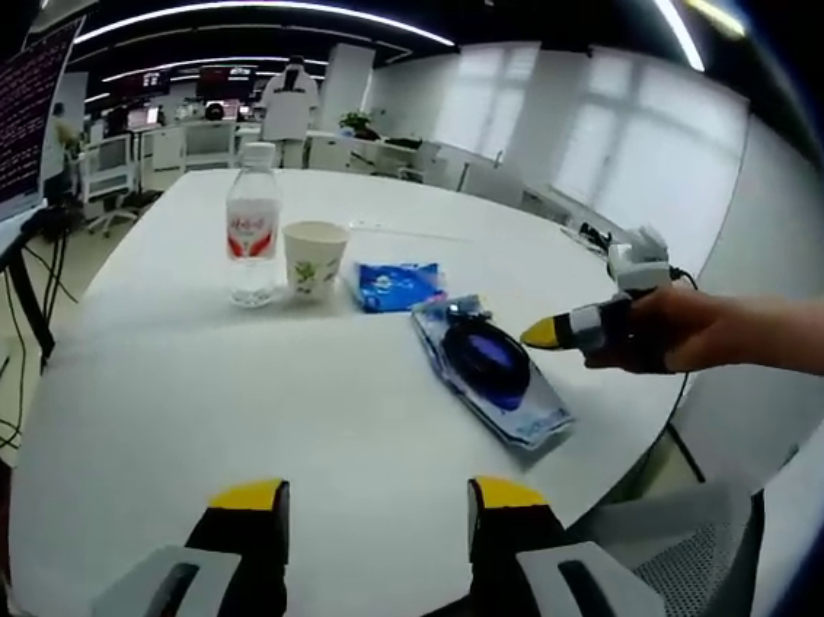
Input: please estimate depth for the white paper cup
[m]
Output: Close to 0.299 meters.
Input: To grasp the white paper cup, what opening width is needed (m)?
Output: Close to 0.059 meters.
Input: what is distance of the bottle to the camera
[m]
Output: Looks like 0.249 meters.
